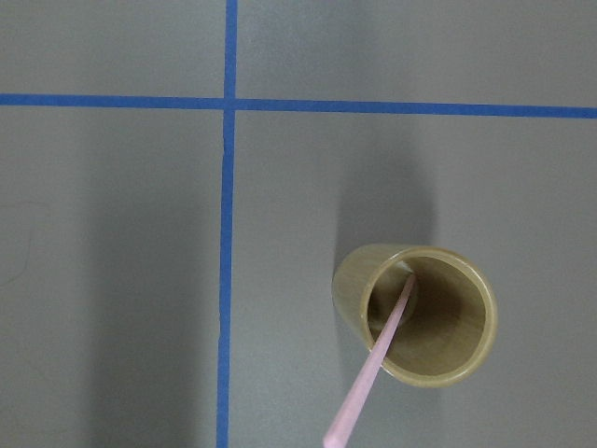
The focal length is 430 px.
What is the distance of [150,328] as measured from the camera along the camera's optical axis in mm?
371

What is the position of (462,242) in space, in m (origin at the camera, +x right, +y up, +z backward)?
(0.144, -0.017, -0.383)

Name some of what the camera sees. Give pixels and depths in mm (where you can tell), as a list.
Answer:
- pale pink chopstick (375, 371)
- tan cup (450, 358): 271 mm

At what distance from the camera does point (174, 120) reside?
0.38 m

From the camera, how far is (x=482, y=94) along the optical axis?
387mm

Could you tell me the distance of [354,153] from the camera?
1.252 ft

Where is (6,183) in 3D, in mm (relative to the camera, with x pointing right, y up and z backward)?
(-253, 34, -370)

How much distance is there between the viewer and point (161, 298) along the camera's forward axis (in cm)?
37.2

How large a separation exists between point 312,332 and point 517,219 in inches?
8.21

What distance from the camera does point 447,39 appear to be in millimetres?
387

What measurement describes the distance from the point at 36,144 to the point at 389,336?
0.33 m

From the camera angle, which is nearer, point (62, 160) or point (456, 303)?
point (456, 303)

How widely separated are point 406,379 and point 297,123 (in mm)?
230

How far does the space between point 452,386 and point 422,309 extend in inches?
3.22

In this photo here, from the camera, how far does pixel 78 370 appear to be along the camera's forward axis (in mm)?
368

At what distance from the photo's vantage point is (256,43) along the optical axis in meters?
0.38

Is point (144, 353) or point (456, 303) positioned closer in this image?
point (456, 303)

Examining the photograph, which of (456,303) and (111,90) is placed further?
(111,90)
